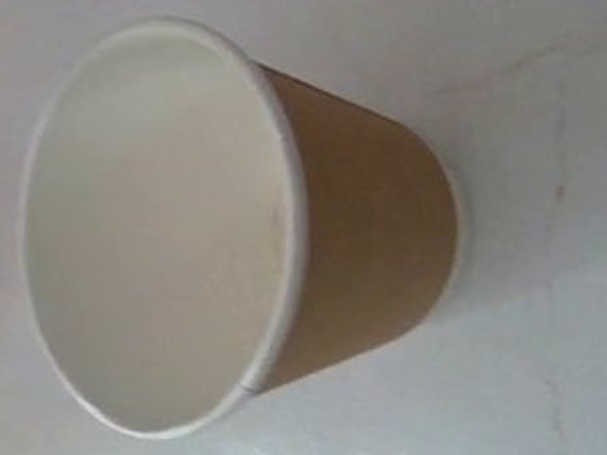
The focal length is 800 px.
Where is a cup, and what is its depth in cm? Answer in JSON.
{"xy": [181, 210], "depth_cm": 22.0}
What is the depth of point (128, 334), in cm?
19.7
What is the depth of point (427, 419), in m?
0.219
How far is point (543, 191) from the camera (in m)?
0.197
